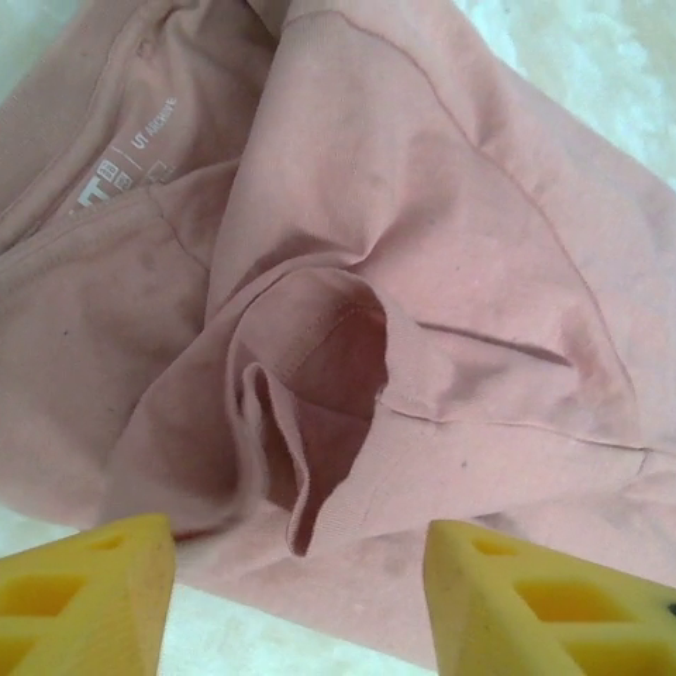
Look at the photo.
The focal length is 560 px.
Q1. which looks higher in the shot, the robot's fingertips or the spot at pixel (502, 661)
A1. The robot's fingertips

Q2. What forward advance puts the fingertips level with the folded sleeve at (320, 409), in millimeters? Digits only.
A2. 71

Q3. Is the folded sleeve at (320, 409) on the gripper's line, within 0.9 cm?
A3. No

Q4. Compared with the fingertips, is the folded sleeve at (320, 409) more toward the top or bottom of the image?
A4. Top

